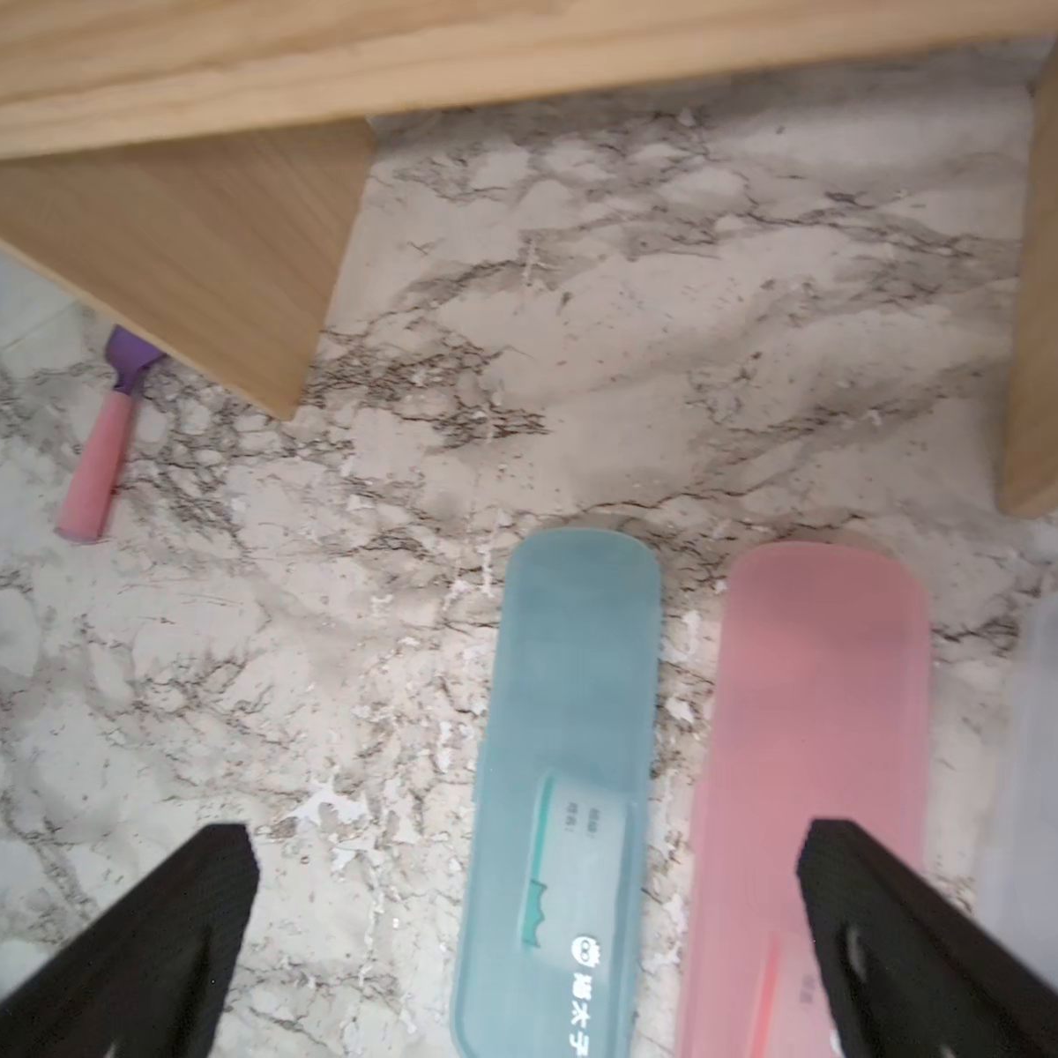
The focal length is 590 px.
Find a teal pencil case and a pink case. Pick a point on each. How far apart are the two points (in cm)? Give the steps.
Teal pencil case: pixel (548, 949), depth: about 24.6 cm
Pink case: pixel (819, 729), depth: about 23.5 cm
Offset in the image plane: about 13.9 cm
Depth offset = 24.6 - 23.5 = 1.1 cm
Distance = sqrt(offset in the image plane^2 + depth offset^2) = sqrt(13.9^2 + 1.1^2) = 13.9 cm
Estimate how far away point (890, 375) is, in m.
0.267
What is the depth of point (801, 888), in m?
0.097
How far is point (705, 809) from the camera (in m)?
0.248
